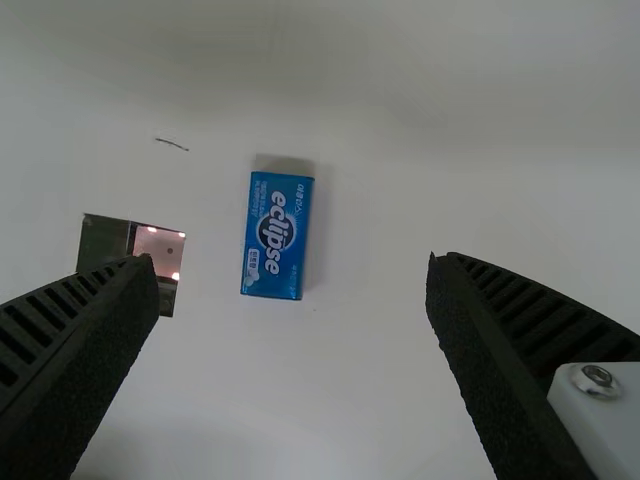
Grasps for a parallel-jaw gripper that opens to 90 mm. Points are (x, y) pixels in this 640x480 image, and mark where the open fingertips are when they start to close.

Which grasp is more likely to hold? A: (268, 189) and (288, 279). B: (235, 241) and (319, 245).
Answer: B

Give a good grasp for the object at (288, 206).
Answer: [[232, 229], [324, 240]]

